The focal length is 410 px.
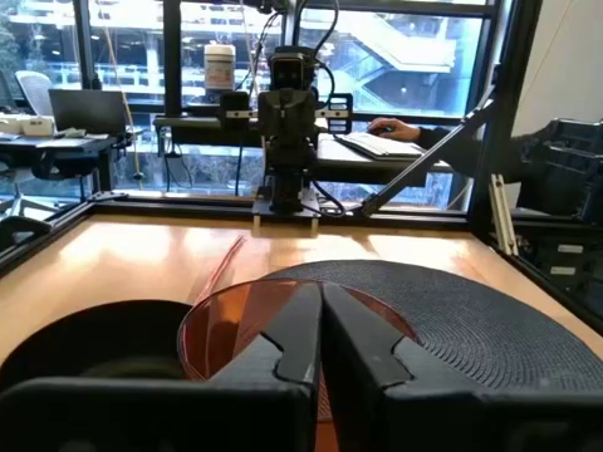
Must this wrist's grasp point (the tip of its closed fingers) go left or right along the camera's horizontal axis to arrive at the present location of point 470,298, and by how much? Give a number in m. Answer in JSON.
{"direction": "right", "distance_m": 0.208}

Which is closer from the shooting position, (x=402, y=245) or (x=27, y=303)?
(x=27, y=303)

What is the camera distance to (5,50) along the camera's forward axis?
308.0 cm

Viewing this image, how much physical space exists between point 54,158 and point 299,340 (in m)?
2.570

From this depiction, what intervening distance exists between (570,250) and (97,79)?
339.0 centimetres

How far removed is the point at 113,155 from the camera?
2286 millimetres

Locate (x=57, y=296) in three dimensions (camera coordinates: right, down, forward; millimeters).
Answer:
(-298, 87, 474)

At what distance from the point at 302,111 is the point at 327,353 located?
1.762ft

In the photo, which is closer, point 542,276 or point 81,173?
point 542,276

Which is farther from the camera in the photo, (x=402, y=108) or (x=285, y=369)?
(x=402, y=108)

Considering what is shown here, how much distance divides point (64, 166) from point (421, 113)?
2621mm

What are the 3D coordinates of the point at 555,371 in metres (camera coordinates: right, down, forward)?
(0.242, 0.138, 0.400)

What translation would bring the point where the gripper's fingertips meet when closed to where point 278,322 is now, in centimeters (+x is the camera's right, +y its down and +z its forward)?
(-0.7, -0.1, -3.0)

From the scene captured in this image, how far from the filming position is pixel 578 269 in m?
0.829

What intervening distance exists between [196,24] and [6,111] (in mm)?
1449

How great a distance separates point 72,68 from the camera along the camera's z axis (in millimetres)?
3141

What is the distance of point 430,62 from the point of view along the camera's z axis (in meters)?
3.224

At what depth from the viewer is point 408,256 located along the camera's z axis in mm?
672

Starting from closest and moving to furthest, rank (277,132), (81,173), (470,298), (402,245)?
(470,298) → (277,132) → (402,245) → (81,173)

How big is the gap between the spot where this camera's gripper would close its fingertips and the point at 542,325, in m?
0.463

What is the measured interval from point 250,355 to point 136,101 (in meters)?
3.469

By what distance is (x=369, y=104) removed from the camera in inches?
130.68

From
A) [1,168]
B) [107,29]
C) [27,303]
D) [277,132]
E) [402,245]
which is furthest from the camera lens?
[107,29]

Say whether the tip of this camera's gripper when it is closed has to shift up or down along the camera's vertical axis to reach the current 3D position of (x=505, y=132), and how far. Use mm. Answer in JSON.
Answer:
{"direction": "up", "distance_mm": 181}

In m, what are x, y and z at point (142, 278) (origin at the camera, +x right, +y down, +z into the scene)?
(-0.216, 0.071, 0.539)

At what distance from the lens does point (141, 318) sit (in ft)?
1.267

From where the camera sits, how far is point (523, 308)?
510mm
